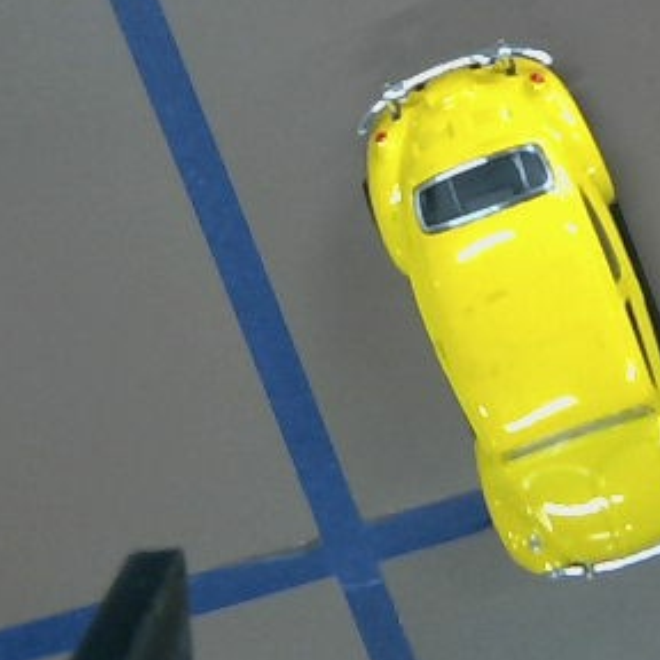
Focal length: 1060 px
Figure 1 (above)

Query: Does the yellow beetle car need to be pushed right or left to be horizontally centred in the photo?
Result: left
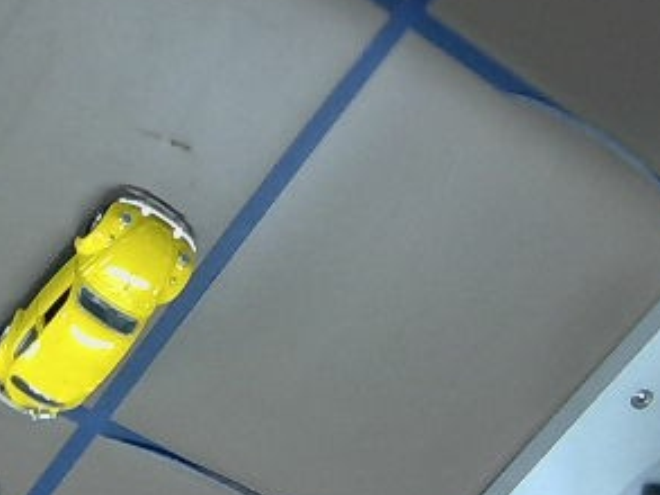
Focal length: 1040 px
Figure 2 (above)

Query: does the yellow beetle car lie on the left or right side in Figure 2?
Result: left
